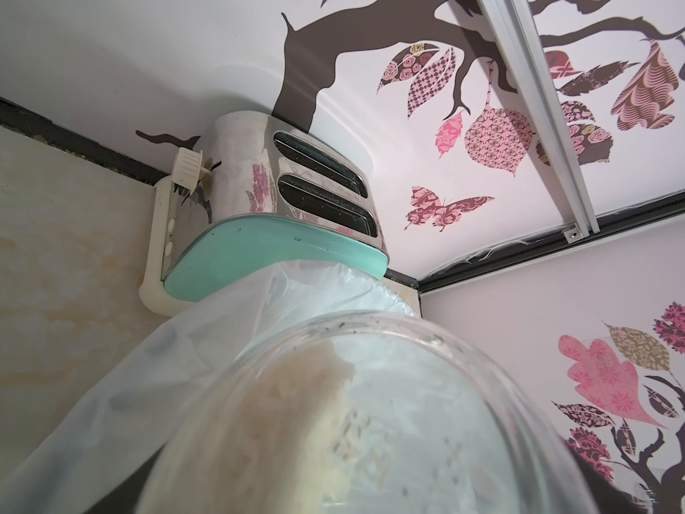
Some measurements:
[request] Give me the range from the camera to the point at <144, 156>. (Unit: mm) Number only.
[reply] 389
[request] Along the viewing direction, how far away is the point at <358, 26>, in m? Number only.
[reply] 0.28
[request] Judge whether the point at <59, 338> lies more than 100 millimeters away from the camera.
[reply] yes
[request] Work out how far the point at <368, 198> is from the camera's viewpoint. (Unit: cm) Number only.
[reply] 40
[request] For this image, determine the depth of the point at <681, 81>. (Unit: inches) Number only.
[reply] 13
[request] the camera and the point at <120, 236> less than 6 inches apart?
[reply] no
